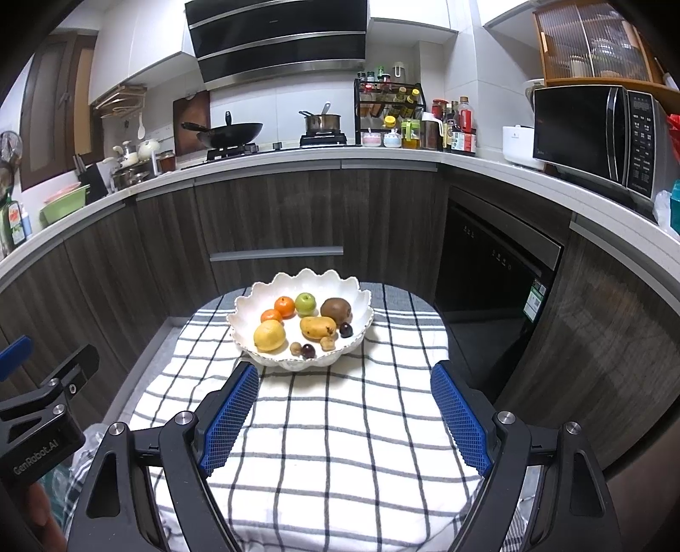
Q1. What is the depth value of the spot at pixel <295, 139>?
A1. 128.0 centimeters.

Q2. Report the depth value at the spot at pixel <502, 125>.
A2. 75.9 centimeters.

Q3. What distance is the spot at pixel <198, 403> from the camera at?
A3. 36.9 centimeters.

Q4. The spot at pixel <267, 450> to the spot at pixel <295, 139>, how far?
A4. 146.0 centimeters.

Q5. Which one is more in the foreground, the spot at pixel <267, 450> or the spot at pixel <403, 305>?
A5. The spot at pixel <267, 450>.

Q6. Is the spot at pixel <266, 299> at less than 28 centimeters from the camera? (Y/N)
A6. N.

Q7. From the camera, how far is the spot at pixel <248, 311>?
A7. 53.3 centimeters.

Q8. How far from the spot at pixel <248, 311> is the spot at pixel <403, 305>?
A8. 34.9 centimeters.

